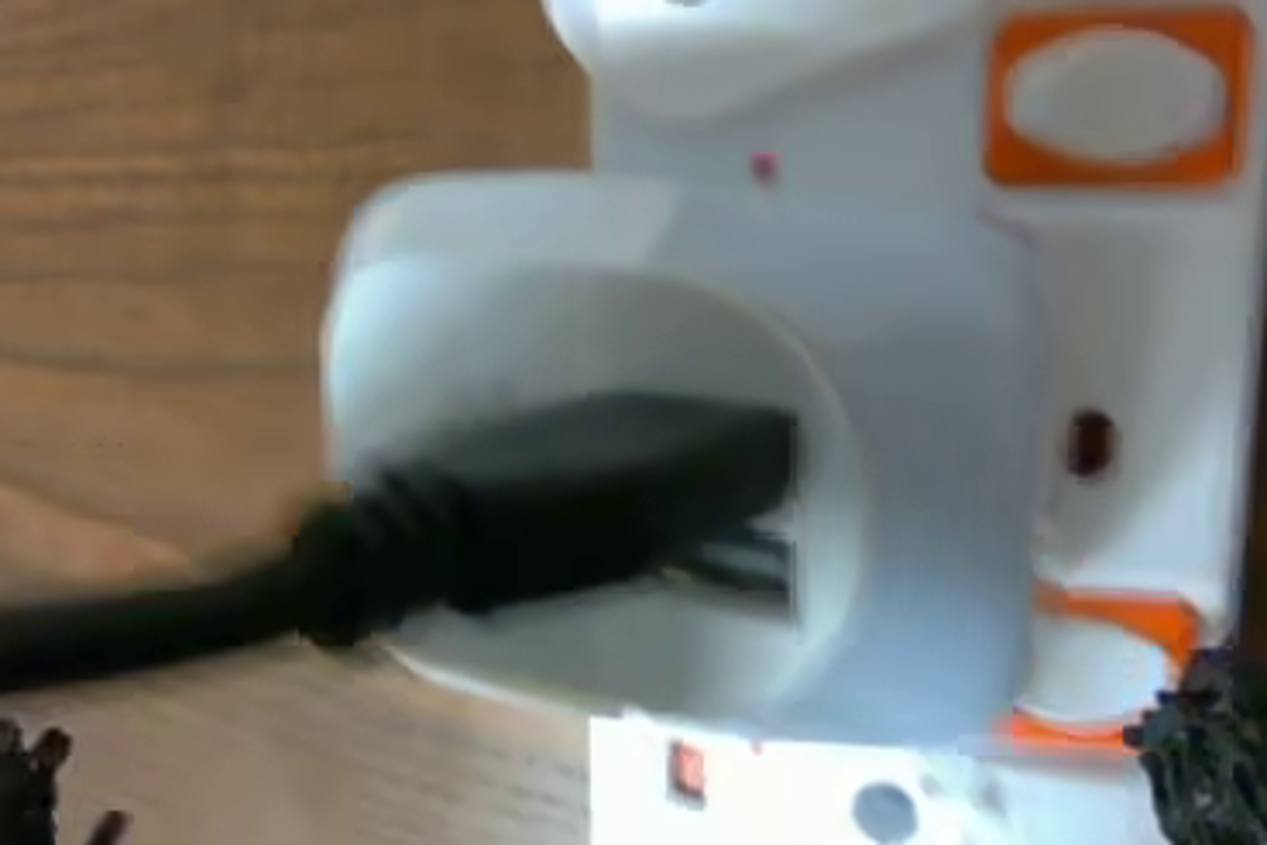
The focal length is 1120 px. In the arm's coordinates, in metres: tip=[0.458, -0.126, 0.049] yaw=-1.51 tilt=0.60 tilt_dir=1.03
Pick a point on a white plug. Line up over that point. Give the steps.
White plug: pixel (935, 489)
Where the gripper would land: (791, 603)
Error right in the image ≈ 0.030 m
Error up in the image ≈ 0.028 m
Image right, in the arm's axes = (cos(yaw), sin(yaw)) = (cos(-1.51), sin(-1.51)) = (0.061, -0.998)
Image up, in the arm's axes = (-sin(yaw), cos(yaw)) = (0.998, 0.061)
Move = error right × image right + error up × image up = 0.030 × (0.061, -0.998) + 0.028 × (0.998, 0.061) = (0.030, -0.028) m
New position = tip + move = (0.458, -0.126) + (0.030, -0.028) = (0.488, -0.154) m
Distance to move = √(0.030² + (-0.028)²) = 0.041 m
Lined up before the move (within 0.02 m)? 0.041 ≥ 0.02, so no
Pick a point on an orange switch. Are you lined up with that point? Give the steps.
Orange switch: pixel (1117, 94)
Where the gripper would land: (791, 603)
Error right in the image ≈ 0.038 m
Error up in the image ≈ 0.060 m
Image right, in the arm's axes = (cos(yaw), sin(yaw)) = (cos(-1.51), sin(-1.51)) = (0.061, -0.998)
Image up, in the arm's axes = (-sin(yaw), cos(yaw)) = (0.998, 0.061)
Move = error right × image right + error up × image up = 0.038 × (0.061, -0.998) + 0.060 × (0.998, 0.061) = (0.062, -0.034) m
New position = tip + move = (0.458, -0.126) + (0.062, -0.034) = (0.520, -0.160) m
Distance to move = √(0.062² + (-0.034)²) = 0.071 m
Lined up (within 0.02 m)? 0.071 ≥ 0.02, so no
